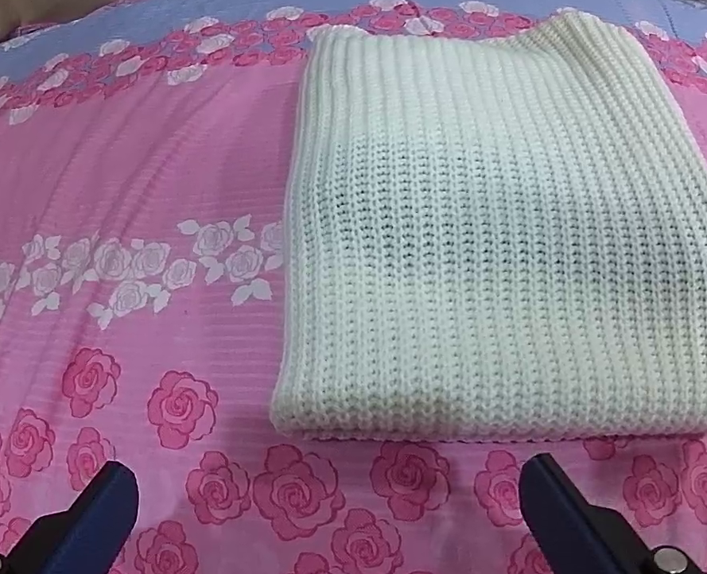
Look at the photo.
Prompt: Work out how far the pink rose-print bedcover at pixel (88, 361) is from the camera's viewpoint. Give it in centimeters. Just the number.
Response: 23.8

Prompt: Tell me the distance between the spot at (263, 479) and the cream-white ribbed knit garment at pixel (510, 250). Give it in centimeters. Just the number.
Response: 14.5

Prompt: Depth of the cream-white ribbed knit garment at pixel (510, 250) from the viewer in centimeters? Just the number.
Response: 19.8

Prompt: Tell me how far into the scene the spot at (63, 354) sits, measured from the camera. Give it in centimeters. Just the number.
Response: 23.8

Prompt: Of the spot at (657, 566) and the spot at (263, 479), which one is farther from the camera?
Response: spot at (263, 479)

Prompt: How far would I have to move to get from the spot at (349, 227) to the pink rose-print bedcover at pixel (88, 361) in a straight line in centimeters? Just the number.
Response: 16.0

